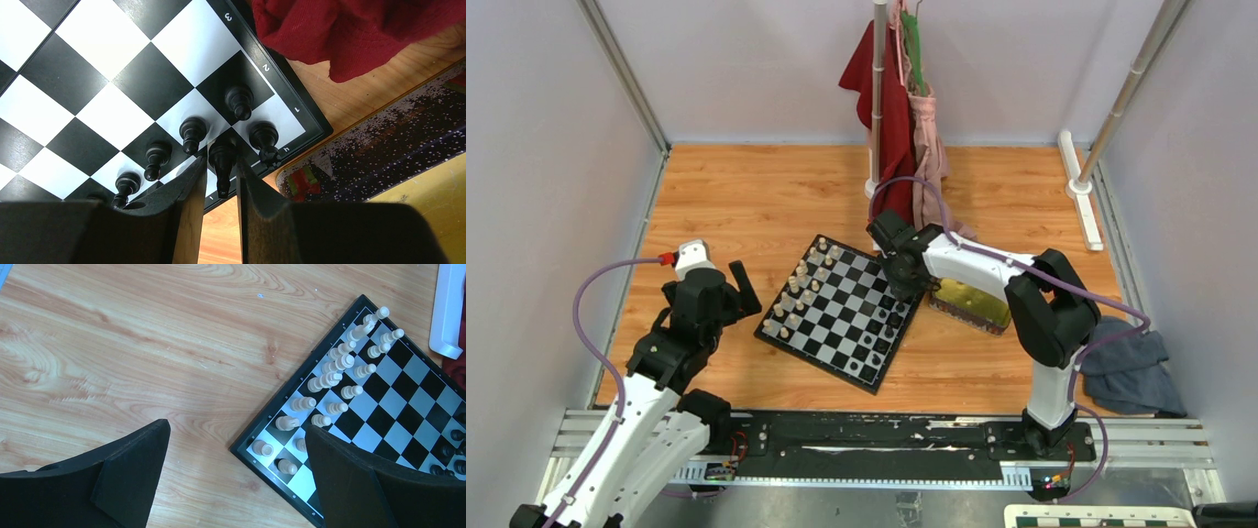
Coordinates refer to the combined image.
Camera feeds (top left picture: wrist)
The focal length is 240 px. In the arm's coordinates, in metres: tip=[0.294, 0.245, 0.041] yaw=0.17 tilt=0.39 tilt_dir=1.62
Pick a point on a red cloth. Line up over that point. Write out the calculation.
Red cloth: at (352, 32)
Spot straight below the gripper: (221, 161)
Gap right in the image ≈ 0.056 m
Gap up in the image ≈ 0.078 m
Image right, in the arm's axes = (cos(yaw), sin(yaw)) = (cos(0.17), sin(0.17)) = (0.986, 0.169)
Image up, in the arm's axes = (-sin(yaw), cos(yaw)) = (-0.169, 0.986)
Move = gap right * image right + gap up * image up = 0.056 * (0.986, 0.169) + 0.078 * (-0.169, 0.986) = (0.042, 0.086) m
Target = tip + move = (0.294, 0.245) + (0.042, 0.086) = (0.336, 0.331) m
Length of the move = sqrt(0.042^2 + 0.086^2) = 0.096 m
Lined up already (within 0.02 m)? 0.096 >= 0.02, so no
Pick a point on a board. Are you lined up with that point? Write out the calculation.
Board: at (93, 32)
Spot straight below the gripper: (221, 161)
Gap right in the image ≈ -0.059 m
Gap up in the image ≈ 0.076 m
Image right, in the arm's axes = (cos(yaw), sin(yaw)) = (cos(0.17), sin(0.17)) = (0.986, 0.169)
Image up, in the arm's axes = (-sin(yaw), cos(yaw)) = (-0.169, 0.986)
Move = gap right * image right + gap up * image up = -0.059 * (0.986, 0.169) + 0.076 * (-0.169, 0.986) = (-0.071, 0.065) m
Target = tip + move = (0.294, 0.245) + (-0.071, 0.065) = (0.223, 0.310) m
Length of the move = sqrt((-0.071)^2 + 0.065^2) = 0.096 m
Lined up (within 0.02 m)? 0.096 >= 0.02, so no
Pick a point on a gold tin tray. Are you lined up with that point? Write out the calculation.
Gold tin tray: at (384, 170)
Spot straight below the gripper: (221, 161)
Gap right in the image ≈ 0.087 m
Gap up in the image ≈ 0.009 m (as if seen from straight overhead; perspective puts the point's pixel below the landing spot)
Image right, in the arm's axes = (cos(yaw), sin(yaw)) = (cos(0.17), sin(0.17)) = (0.986, 0.169)
Image up, in the arm's axes = (-sin(yaw), cos(yaw)) = (-0.169, 0.986)
Move = gap right * image right + gap up * image up = 0.087 * (0.986, 0.169) + 0.009 * (-0.169, 0.986) = (0.084, 0.024) m
Target = tip + move = (0.294, 0.245) + (0.084, 0.024) = (0.378, 0.269) m
Length of the move = sqrt(0.084^2 + 0.024^2) = 0.087 m
Lined up (within 0.02 m)? 0.087 >= 0.02, so no
